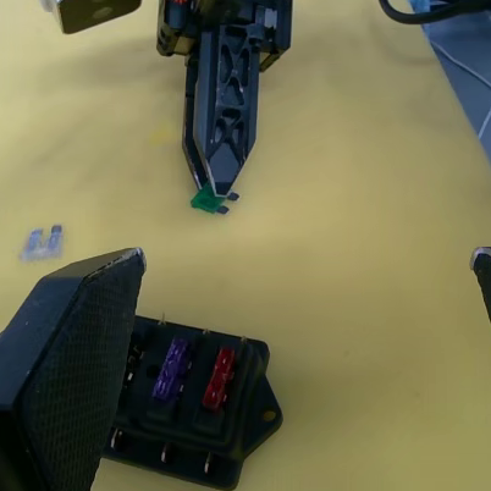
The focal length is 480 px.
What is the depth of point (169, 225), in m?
0.222
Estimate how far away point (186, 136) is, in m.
0.236
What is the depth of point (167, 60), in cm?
29.0
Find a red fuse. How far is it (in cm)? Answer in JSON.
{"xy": [220, 375], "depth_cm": 14.9}
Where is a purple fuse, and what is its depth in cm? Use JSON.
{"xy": [171, 370], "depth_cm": 14.9}
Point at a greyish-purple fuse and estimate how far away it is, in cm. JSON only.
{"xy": [43, 242], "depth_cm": 21.9}
